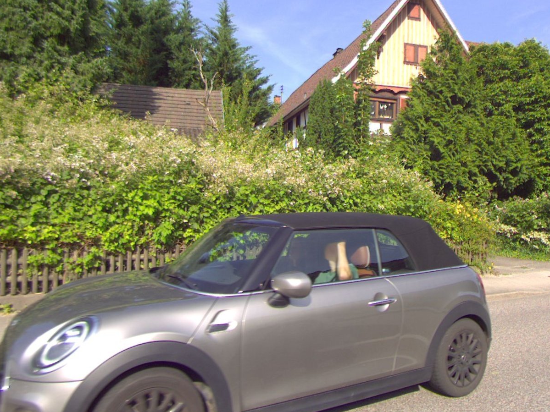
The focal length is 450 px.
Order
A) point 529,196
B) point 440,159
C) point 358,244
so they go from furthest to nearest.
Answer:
point 440,159 → point 529,196 → point 358,244

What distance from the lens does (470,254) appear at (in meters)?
3.86

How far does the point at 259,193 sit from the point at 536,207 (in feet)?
35.3

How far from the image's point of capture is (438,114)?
56.1 feet

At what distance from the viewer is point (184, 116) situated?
2115 centimetres

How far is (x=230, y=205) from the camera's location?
7130mm

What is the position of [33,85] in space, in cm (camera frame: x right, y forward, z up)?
(-663, 1276, 321)

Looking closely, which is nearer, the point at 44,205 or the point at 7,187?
the point at 7,187

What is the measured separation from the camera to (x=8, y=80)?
1329 centimetres

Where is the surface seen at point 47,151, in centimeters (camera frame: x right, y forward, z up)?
(-338, 690, 78)

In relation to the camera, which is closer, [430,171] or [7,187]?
[7,187]

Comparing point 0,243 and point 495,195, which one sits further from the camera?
point 495,195

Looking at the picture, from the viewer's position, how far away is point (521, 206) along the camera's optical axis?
14.7 m

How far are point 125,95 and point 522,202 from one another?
57.1ft

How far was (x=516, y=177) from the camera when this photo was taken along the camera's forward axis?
55.2 feet

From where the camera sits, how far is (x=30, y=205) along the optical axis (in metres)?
5.84

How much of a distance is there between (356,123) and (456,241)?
9217 millimetres

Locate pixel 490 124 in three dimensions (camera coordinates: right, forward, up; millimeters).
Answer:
(8239, 16915, 3001)

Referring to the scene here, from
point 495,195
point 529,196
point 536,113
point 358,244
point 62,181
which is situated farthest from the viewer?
point 495,195

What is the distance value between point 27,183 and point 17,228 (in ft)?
2.02

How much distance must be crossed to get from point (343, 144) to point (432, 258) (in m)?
8.26

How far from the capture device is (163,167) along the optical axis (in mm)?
7074

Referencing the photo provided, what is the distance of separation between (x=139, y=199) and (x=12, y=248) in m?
1.59
